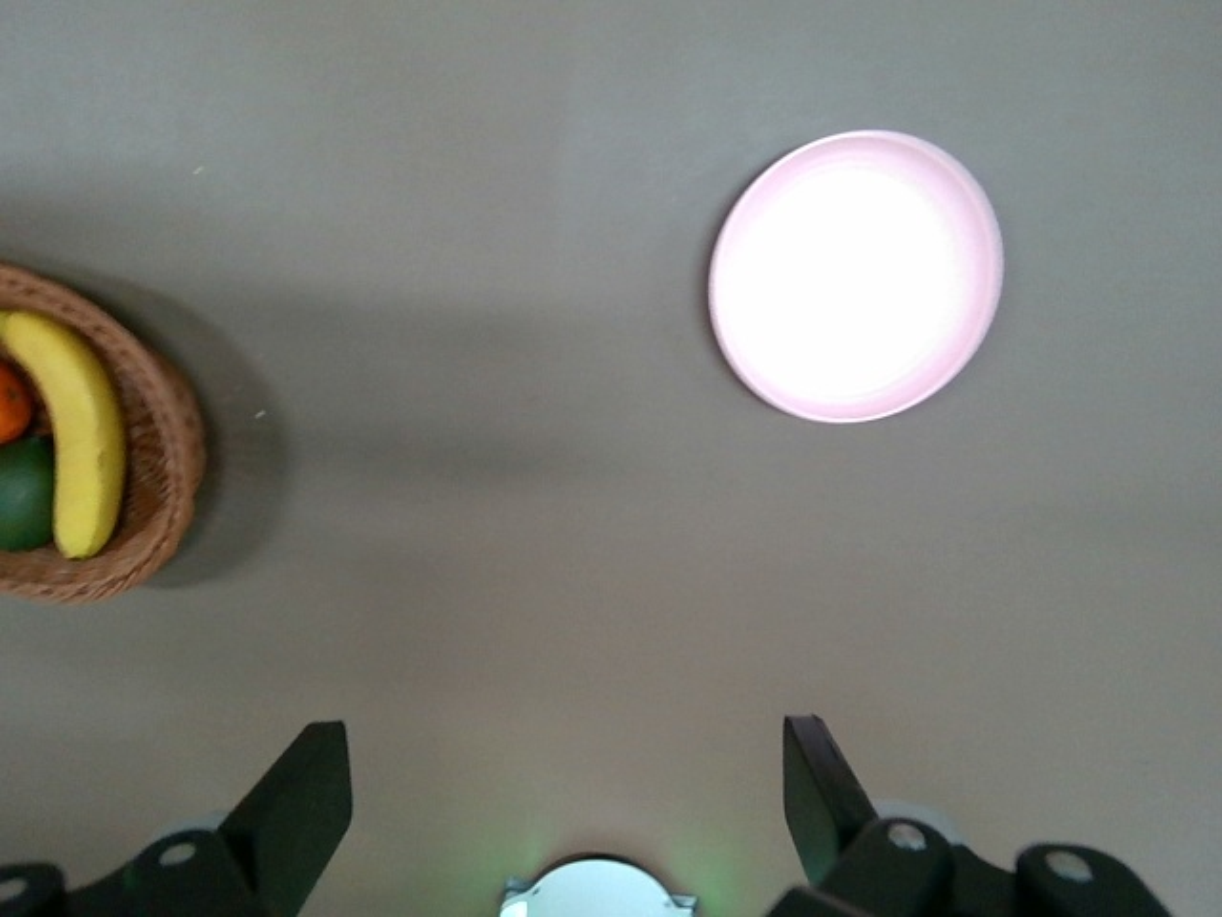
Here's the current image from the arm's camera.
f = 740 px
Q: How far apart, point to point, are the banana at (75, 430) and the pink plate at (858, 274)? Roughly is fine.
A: 573 millimetres
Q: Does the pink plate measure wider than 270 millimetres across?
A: no
